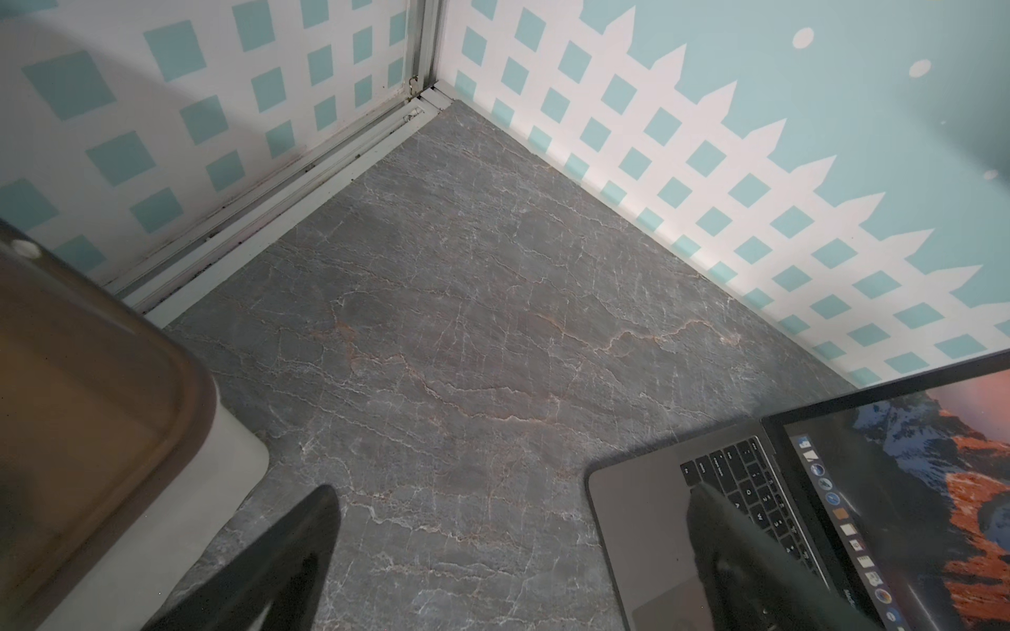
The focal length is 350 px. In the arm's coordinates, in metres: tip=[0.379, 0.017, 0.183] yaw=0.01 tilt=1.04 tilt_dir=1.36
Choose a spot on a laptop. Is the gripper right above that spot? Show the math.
Laptop: at (871, 476)
Spot straight below the gripper: (419, 519)
Offset right in the image ≈ 0.361 m
Offset up in the image ≈ 0.030 m
Image right, in the arm's axes = (cos(yaw), sin(yaw)) = (cos(0.01), sin(0.01)) = (1.000, 0.010)
Image up, in the arm's axes = (-sin(yaw), cos(yaw)) = (-0.010, 1.000)
Move = offset right × image right + offset up × image up = 0.361 × (1.000, 0.010) + 0.030 × (-0.010, 1.000) = (0.361, 0.034) m
New position = tip + move = (0.379, 0.017) + (0.361, 0.034) = (0.740, 0.051) m
Distance to move = √(0.361² + 0.034²) = 0.363 m
Lined up (within 0.02 m)? 0.363 ≥ 0.02, so no
